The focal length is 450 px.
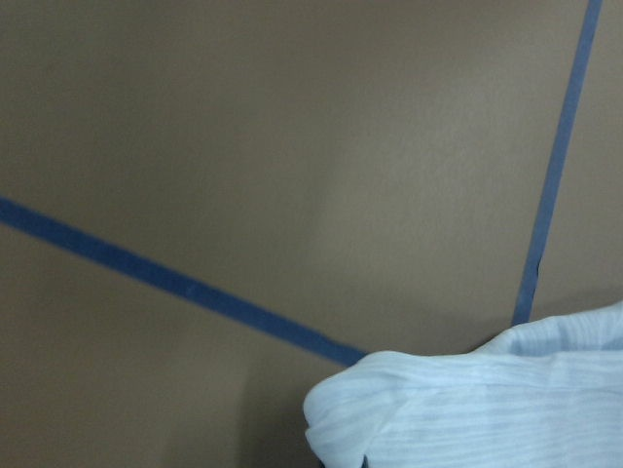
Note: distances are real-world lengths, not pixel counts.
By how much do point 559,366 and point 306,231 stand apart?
0.471 feet

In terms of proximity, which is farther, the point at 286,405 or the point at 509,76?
the point at 509,76

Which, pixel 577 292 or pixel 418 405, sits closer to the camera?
pixel 418 405

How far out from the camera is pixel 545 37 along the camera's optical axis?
278 mm

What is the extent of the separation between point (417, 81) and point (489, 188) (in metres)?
0.071

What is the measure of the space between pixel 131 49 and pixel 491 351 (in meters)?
0.225

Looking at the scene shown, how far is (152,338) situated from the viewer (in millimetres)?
192

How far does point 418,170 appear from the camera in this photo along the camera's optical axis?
0.239m

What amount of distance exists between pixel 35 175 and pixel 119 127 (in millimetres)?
41

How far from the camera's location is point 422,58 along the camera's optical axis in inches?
10.00

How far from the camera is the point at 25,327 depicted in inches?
7.19

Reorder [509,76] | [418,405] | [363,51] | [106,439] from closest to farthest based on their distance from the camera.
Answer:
[106,439], [418,405], [363,51], [509,76]

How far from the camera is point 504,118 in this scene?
26.1cm

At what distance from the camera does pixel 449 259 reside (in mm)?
232

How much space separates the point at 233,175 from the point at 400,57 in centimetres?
11.7

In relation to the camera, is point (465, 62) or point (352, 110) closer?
point (352, 110)

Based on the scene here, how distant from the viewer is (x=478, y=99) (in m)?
0.259

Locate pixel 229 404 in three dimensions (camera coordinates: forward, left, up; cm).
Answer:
(19.5, 3.6, -7.2)

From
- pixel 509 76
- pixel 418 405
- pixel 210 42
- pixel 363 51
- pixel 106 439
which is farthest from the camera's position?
pixel 509 76

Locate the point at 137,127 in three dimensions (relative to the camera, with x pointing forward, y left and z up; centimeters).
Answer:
(20.7, 8.0, 5.0)

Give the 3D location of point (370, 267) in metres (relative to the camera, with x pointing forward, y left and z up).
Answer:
(0.220, -0.028, -0.015)

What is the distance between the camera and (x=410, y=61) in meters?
0.252

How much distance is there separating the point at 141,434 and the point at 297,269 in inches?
3.73
